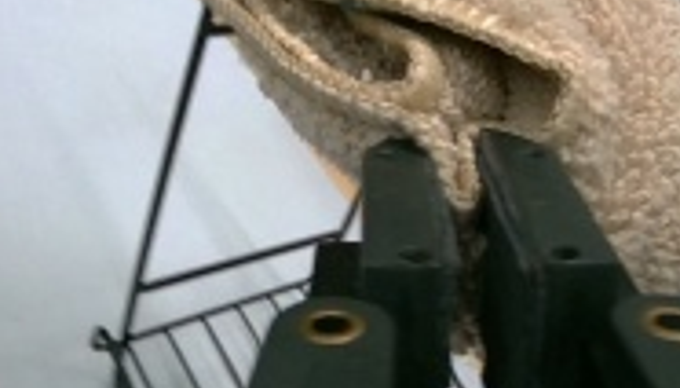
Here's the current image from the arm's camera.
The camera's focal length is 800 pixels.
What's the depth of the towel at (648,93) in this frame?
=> around 4.5 inches
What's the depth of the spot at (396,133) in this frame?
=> around 4.3 inches
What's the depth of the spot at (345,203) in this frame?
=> around 19.4 inches
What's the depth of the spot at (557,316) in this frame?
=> around 2.9 inches
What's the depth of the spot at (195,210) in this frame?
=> around 17.7 inches
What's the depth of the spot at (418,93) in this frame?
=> around 4.3 inches
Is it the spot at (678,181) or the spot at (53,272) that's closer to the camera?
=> the spot at (678,181)
